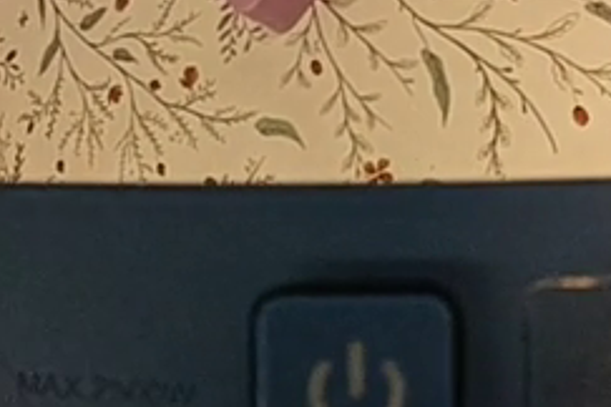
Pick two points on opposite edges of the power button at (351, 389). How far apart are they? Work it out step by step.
Physical size ~ 1.2 cm
Edge pixels: (257, 389), (453, 389)
Size in pixels = 453 - 257 = 196 px
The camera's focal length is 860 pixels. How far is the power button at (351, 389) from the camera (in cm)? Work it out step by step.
Distance = focal length * physical size / size in pixels = 860 * 1.2 / 196 = 5.3 cm
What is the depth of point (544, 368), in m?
0.051
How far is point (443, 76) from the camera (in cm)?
35.7
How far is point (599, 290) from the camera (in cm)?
5.1
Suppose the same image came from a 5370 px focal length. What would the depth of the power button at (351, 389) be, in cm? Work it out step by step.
Distance = focal length * physical size / size in pixels = 5370 * 1.2 / 196 = 32.9 cm
